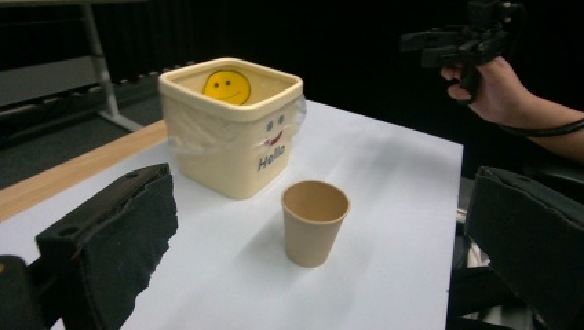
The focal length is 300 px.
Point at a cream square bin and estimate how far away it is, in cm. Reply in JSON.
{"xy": [230, 139], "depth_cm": 37.4}
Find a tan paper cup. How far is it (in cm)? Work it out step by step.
Location: (314, 202)
Opposite edges: (290, 258), (324, 182)
Size in pixels = √((324 - 290)² + (258 - 182)²) = 83 px
Physical size ≈ 9.6 cm
Distance = focal length × physical size / size in pixels = 300 × 9.6 / 83 = 34.7 cm
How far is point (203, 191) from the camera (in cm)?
44.4
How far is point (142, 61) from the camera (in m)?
2.483
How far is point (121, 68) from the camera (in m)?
2.365
